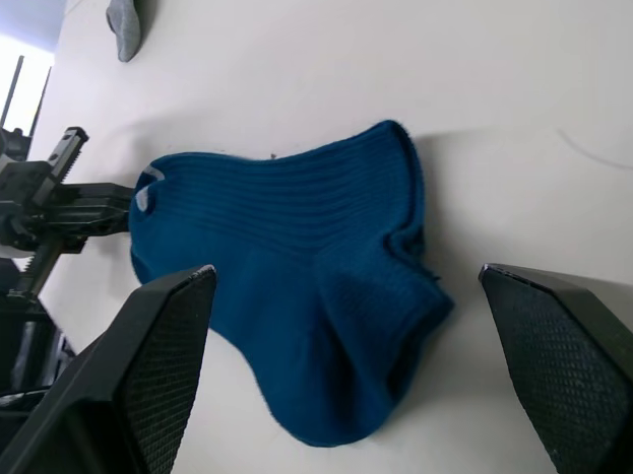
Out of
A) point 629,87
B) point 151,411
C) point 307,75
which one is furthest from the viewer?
point 307,75

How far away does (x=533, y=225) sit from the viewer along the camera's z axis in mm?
98

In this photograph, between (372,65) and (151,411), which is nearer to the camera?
(151,411)

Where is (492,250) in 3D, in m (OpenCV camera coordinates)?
(0.046, 0.004, 0.103)

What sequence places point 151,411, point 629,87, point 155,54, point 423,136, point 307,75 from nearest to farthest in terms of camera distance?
point 151,411, point 629,87, point 423,136, point 307,75, point 155,54

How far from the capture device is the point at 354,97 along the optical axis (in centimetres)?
14.6

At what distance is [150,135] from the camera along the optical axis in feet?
0.919

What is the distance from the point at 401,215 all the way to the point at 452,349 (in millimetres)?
40

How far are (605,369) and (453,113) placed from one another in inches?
3.23

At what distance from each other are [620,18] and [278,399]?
142 millimetres

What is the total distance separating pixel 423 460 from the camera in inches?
4.08

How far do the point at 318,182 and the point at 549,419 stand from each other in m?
0.099

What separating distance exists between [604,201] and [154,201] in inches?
7.98

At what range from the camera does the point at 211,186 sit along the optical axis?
0.635ft

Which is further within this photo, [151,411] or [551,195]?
[551,195]

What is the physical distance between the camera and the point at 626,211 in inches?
3.38

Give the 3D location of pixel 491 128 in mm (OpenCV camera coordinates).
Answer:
(49, -30, 110)

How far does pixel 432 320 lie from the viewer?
10.6 cm

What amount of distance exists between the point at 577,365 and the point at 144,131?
297 mm

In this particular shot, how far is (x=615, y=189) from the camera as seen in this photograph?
88 mm

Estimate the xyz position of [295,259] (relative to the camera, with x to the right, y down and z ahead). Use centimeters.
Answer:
(-0.8, 0.8, 14.7)

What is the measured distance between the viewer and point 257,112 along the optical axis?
19.1 cm

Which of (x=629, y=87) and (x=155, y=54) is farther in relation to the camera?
(x=155, y=54)
